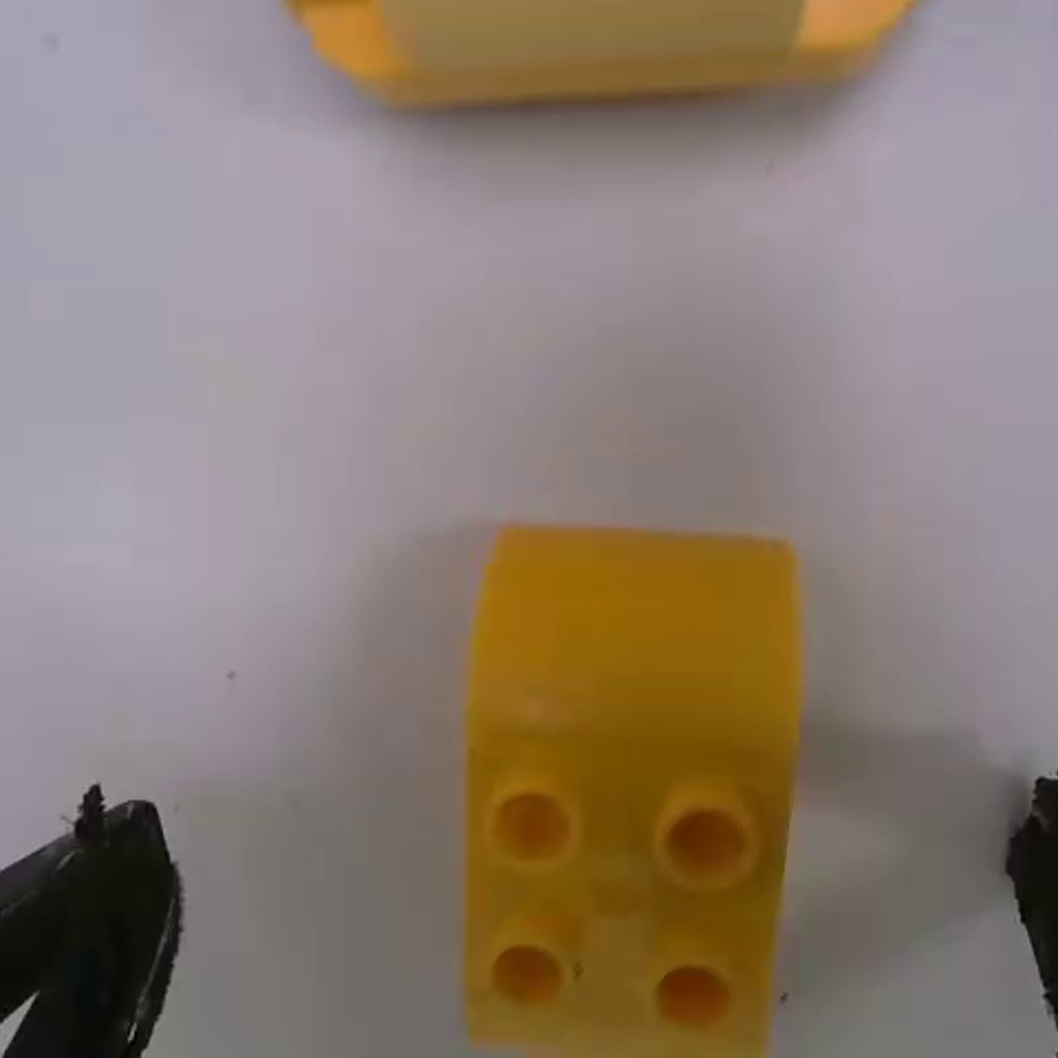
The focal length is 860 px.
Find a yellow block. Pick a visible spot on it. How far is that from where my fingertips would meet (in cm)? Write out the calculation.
Where the fingertips would meet: pixel (581, 849), depth ≈ 9.5 cm
Yellow block: pixel (635, 770), depth ≈ 7.9 cm
Forward = object depth - fingertip depth = 7.9 - 9.5 = -1.6 cm
Right of the fingertips ≈ 0.5 cm
Down from the fingertips ≈ -1.3 cm
Total distance = √(forward² + right² + down²) = √((-1.6)² + 0.5² + (-1.3)²) = 2.1 cm
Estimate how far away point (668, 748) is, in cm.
7.8
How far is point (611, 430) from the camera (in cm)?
9.6
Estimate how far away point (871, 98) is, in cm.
8.6
